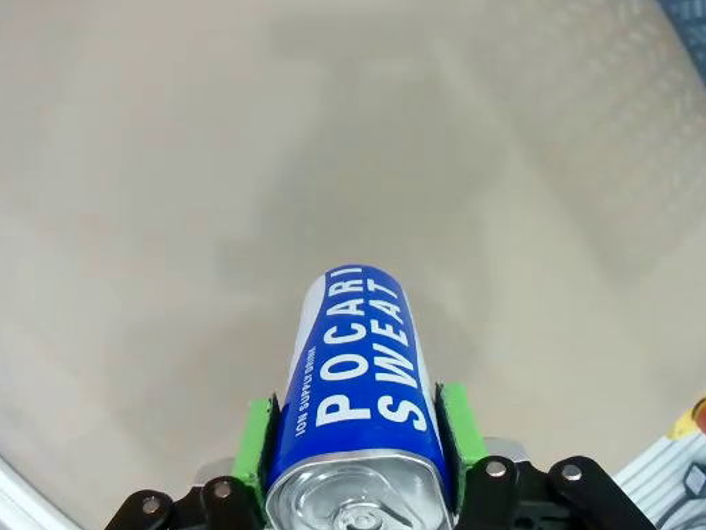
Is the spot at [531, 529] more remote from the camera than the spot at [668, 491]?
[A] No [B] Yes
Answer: [A]
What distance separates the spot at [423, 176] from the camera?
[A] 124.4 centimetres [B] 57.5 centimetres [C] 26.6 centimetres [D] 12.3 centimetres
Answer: [C]
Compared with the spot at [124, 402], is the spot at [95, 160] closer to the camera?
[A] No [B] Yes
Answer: [B]
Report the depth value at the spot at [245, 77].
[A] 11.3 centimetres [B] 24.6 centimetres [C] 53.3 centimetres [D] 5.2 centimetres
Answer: [B]
